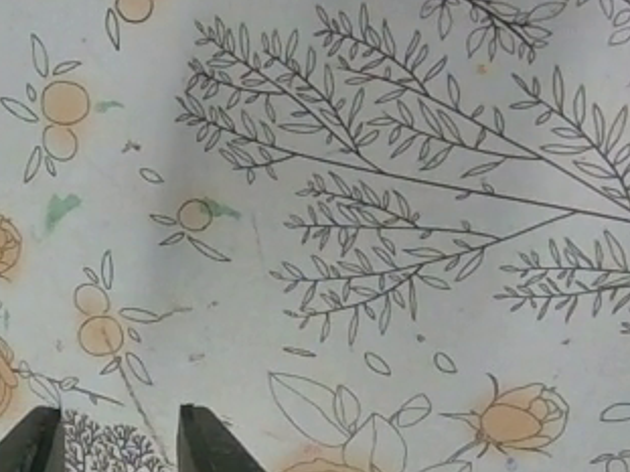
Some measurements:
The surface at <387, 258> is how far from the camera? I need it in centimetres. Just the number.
21.4
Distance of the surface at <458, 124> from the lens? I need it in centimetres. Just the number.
20.7
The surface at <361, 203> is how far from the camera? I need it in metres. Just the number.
0.212
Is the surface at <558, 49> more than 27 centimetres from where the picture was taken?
no
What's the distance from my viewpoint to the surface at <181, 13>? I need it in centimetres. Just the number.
20.8
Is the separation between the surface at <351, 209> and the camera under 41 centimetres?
yes
